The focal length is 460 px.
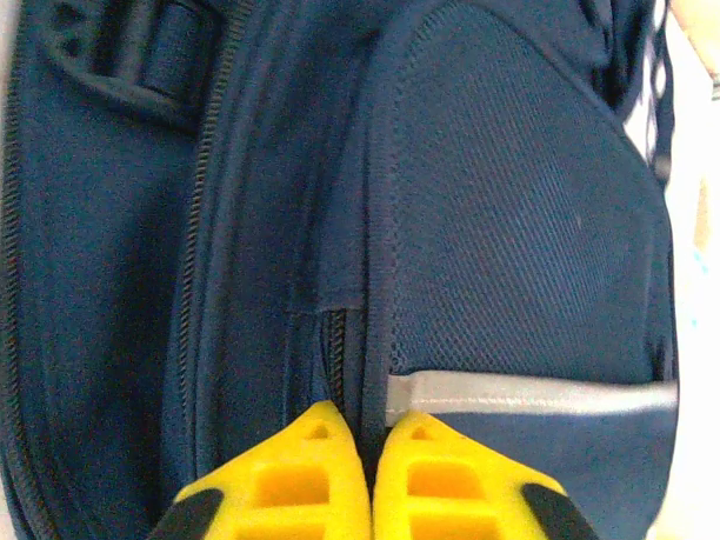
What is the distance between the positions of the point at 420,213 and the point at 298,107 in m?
0.045

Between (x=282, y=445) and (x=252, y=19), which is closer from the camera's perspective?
(x=282, y=445)

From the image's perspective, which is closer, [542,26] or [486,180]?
[486,180]

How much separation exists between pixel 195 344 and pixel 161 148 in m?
0.073

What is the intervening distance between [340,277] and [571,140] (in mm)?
112

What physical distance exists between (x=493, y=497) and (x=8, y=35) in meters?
0.166

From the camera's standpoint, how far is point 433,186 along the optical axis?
0.111 metres

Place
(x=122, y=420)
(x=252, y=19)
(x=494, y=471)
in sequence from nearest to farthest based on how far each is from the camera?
1. (x=494, y=471)
2. (x=252, y=19)
3. (x=122, y=420)

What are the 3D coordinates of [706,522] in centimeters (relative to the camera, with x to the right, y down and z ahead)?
(45.2, 33.0, 59.6)

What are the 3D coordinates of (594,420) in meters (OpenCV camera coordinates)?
(0.078, 0.050, 0.151)

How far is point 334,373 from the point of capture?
91 mm

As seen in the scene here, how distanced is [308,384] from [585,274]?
0.103m

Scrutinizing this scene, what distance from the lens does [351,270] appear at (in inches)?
3.61

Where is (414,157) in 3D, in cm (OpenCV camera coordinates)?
(1.3, -2.6, 10.8)

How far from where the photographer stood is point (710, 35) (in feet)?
1.795

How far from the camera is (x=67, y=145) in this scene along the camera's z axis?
0.446 feet

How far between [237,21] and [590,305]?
138 millimetres

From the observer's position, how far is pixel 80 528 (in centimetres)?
13.6

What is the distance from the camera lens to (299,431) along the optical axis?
8.1 centimetres

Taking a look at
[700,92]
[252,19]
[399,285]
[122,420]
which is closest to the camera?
[399,285]

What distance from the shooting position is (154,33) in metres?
0.141

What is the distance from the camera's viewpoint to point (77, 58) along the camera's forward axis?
13.3 cm
